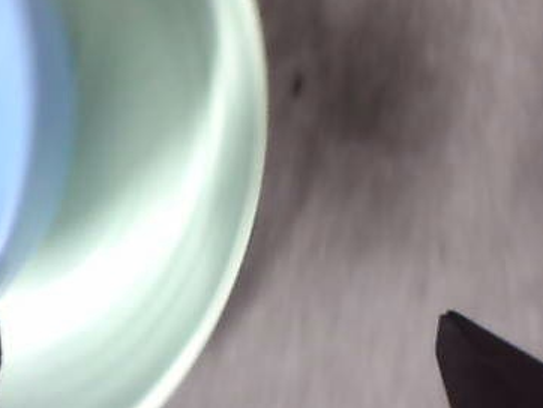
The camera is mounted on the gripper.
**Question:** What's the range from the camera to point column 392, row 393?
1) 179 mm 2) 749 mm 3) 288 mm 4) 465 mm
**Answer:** 1

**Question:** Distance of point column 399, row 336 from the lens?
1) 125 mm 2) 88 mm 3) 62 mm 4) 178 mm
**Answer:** 4

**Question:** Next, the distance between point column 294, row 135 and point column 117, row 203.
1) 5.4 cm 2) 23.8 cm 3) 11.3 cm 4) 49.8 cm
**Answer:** 1

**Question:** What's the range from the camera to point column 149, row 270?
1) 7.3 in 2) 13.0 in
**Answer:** 1

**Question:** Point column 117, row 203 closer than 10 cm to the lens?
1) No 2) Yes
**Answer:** 1

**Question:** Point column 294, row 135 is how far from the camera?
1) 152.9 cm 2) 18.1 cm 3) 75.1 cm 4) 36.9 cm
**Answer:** 2

